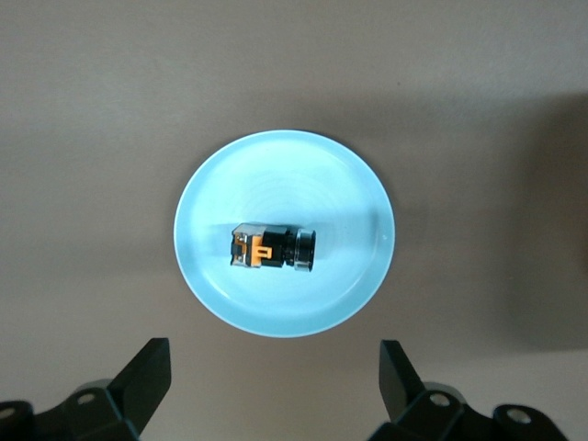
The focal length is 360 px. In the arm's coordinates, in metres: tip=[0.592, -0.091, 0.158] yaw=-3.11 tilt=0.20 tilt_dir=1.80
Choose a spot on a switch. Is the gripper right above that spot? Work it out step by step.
Switch: at (273, 249)
Going straight down, the gripper lands at: (277, 260)
Gap right in the picture ≈ -0.003 m
Gap up in the picture ≈ 0.008 m
Picture right, in the arm's axes = (cos(yaw), sin(yaw)) = (cos(-3.11), sin(-3.11)) = (-1.000, -0.032)
Picture up, in the arm's axes = (-sin(yaw), cos(yaw)) = (0.032, -1.000)
Move = gap right * picture right + gap up * picture up = -0.003 * (-1.000, -0.032) + 0.008 * (0.032, -1.000) = (0.003, -0.008) m
Target = tip + move = (0.592, -0.091) + (0.003, -0.008) = (0.595, -0.099) m
Length of the move = sqrt(0.003^2 + (-0.008)^2) = 0.009 m
Lined up (within 0.02 m)? 0.009 < 0.02, so yes
